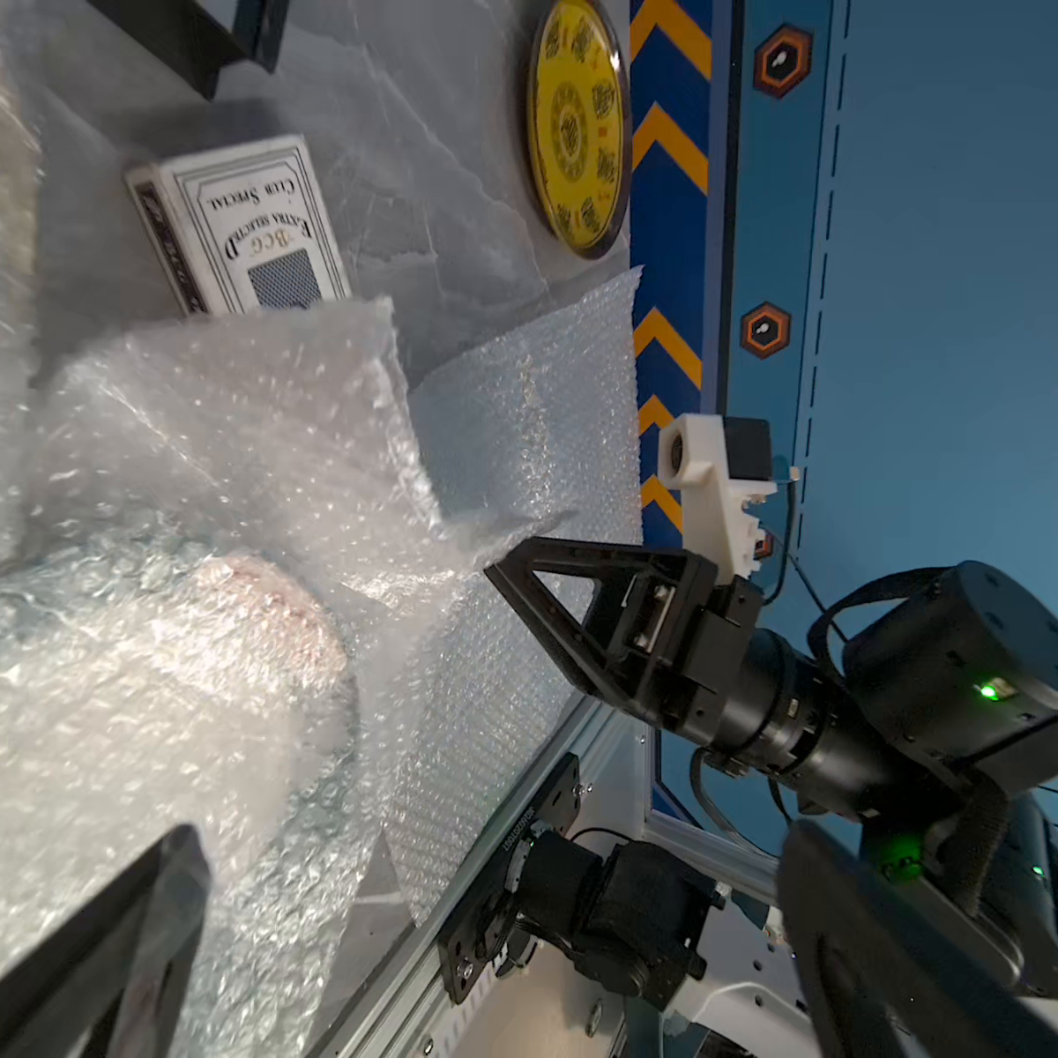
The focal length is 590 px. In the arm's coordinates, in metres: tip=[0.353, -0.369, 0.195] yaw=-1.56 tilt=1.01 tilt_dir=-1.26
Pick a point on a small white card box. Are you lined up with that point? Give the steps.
Small white card box: pixel (245, 229)
Spot straight below the gripper: (40, 621)
Error right in the picture ~ 0.070 m
Error up in the picture ~ 0.119 m
Picture right, in the arm's axes = (cos(yaw), sin(yaw)) = (cos(-1.56), sin(-1.56)) = (0.011, -1.000)
Picture up, in the arm's axes = (-sin(yaw), cos(yaw)) = (1.000, 0.011)
Move = error right * picture right + error up * picture up = 0.070 * (0.011, -1.000) + 0.119 * (1.000, 0.011) = (0.120, -0.069) m
New position = tip + move = (0.353, -0.369) + (0.120, -0.069) = (0.473, -0.438) m
Length of the move = sqrt(0.120**2 + (-0.069)**2) = 0.138 m
Lined up (within 0.02 m)? 0.138 >= 0.02, so no
